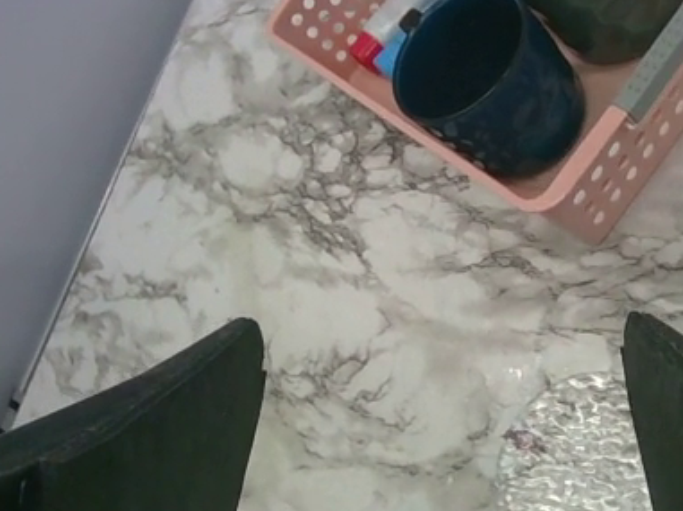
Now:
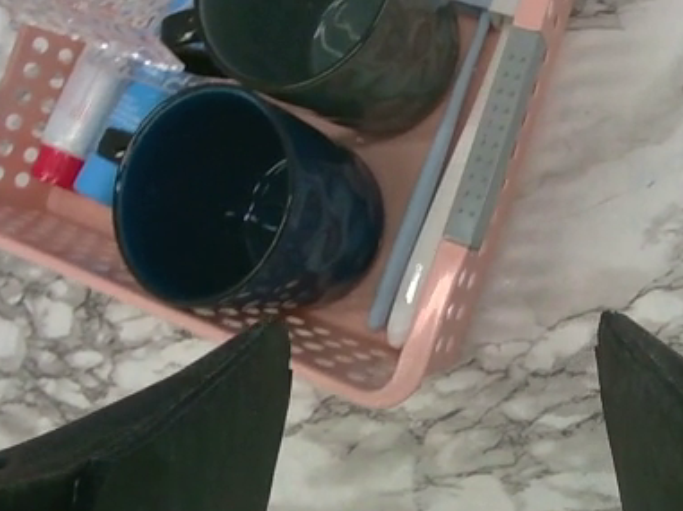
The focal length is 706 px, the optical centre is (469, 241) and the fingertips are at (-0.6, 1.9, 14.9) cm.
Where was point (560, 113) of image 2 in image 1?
out of view
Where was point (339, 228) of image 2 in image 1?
[545, 106]
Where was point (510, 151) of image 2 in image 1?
out of view
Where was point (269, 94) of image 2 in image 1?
out of view
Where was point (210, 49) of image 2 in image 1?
out of view
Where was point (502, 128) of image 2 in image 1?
[678, 34]
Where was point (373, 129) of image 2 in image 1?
[595, 60]
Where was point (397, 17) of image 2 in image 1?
out of view
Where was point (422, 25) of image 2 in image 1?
out of view
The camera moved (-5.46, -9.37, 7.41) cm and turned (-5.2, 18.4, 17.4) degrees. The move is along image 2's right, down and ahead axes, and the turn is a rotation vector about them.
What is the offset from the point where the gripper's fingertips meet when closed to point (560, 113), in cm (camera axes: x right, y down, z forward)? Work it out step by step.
Match in image 1: out of view, so can't triangulate
Depth by eye ≈ 32.5 cm
Right of the camera = (x - centre x) * depth / focal length = (560 - 469) * 32.5 / 706 = 4.2 cm
Down from the camera = (y - centre y) * depth / focal length = (113 - 241) * 32.5 / 706 = -5.9 cm
Offset = (right, down, depth) - fingertips = (4.2, -5.9, 32.5) - (-0.6, 1.9, 14.9) = (4.8, -7.8, 17.6) cm
Between the fingers? no
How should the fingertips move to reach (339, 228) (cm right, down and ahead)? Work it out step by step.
Match in image 1: (545, 106)
Lens distortion: small
With the camera's turn undone = (545, 106) rotated by (5.2, -18.4, -17.4) degrees = (261, 52)
Disparity in y = 52 - 228 = -176 px
Pixels from centre = 52 - 241 = -189 px
Depth = (focal length * move down - pixels from centre * move ahead) / disparity = (706 * (-9.37) - (-189) * 7.41) / (-176) = (-6615.22 - (-1400.49)) / (-176) = -5214.73 / (-176) = 29.6 cm
Right of the camera = (x - centre x) * depth / focal length = (339 - 469) * 29.6 / 706 = -5.5 cm
Down from the camera = (y - centre y) * depth / focal length = (228 - 241) * 29.6 / 706 = -0.5 cm
Offset = (right, down, depth) - fingertips = (-5.5, -0.5, 29.6) - (-0.6, 1.9, 14.9) = (-4.9, -2.4, 14.7) cm
Between the fingers? no
